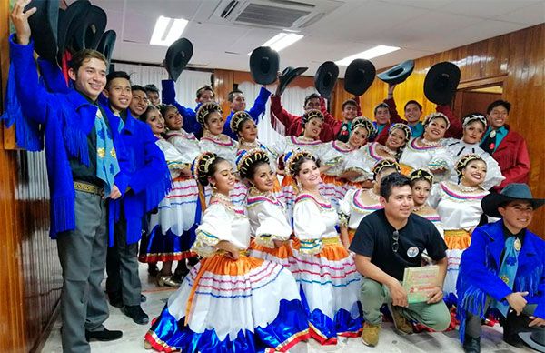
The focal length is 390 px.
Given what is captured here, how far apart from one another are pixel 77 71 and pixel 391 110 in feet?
12.1

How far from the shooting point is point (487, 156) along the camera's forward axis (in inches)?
147

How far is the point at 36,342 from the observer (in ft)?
7.76

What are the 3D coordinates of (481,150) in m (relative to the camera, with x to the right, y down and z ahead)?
(2.04, -0.25, 3.82)

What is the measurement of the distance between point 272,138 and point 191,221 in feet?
19.6

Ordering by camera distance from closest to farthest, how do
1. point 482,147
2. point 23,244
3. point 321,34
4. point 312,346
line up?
point 23,244, point 312,346, point 482,147, point 321,34

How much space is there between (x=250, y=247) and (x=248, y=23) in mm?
3383

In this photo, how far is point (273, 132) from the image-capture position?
30.4ft

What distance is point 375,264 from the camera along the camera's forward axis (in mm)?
2617

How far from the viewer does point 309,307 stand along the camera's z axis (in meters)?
2.70

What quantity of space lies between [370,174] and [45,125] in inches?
114

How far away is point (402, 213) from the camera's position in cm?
249

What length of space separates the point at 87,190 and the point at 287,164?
1.45m

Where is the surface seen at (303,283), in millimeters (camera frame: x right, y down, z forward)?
(218, 742, 2730)

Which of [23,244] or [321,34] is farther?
[321,34]

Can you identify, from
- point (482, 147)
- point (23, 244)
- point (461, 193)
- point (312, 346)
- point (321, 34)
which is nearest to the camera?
point (23, 244)

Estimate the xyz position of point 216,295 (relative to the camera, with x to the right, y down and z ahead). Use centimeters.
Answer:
(-33, 70, 232)

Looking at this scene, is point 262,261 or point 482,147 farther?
point 482,147

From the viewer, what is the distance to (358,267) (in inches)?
102

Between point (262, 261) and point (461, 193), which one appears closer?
point (262, 261)

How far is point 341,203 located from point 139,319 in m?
1.75

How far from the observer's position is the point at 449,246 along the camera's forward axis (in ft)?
9.90

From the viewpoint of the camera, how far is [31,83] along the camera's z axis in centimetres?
182
